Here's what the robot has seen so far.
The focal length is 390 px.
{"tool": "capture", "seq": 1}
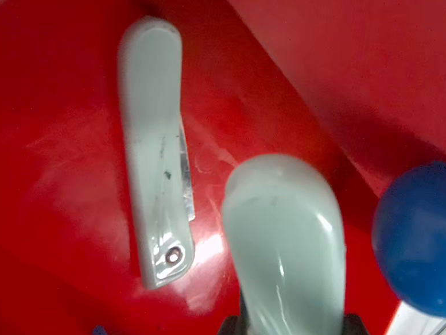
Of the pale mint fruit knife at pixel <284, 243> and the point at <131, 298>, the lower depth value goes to the pale mint fruit knife at pixel <284, 243>.
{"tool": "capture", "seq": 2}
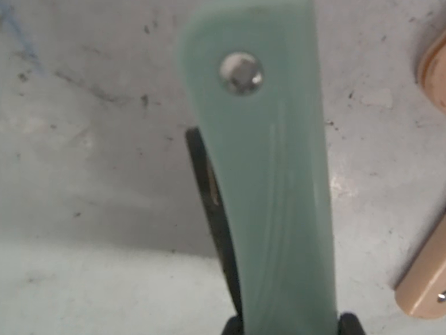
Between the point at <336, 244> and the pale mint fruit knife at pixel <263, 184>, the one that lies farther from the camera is the point at <336, 244>.
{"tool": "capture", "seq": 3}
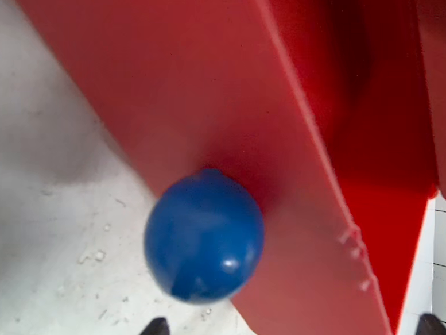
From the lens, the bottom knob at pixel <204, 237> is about 9.4 cm away.
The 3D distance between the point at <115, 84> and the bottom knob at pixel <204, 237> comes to 4.2 cm.
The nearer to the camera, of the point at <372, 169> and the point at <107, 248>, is the point at <107, 248>.
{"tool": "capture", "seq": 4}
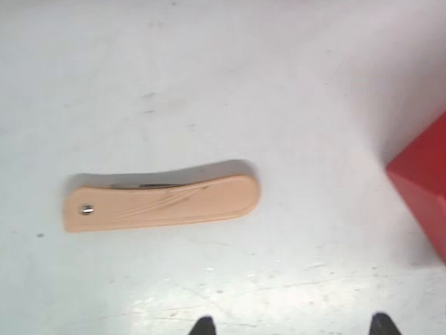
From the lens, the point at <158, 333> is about 24.1 cm away.
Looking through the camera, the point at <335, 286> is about 25.1 cm away.
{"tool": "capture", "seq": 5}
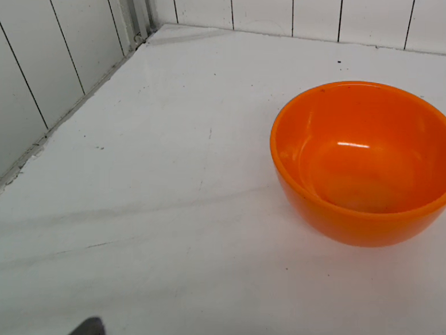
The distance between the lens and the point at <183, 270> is 24.2 cm.
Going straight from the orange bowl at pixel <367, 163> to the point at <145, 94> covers 21.0 cm.
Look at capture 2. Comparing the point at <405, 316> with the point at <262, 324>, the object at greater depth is the point at <405, 316>.
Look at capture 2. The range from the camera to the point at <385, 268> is 12.8 cm.
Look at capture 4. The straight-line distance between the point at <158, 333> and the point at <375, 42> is 20.3 cm.
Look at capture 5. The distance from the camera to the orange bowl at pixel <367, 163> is 26.1 cm.
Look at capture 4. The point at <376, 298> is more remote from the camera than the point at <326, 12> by 5.0 cm.
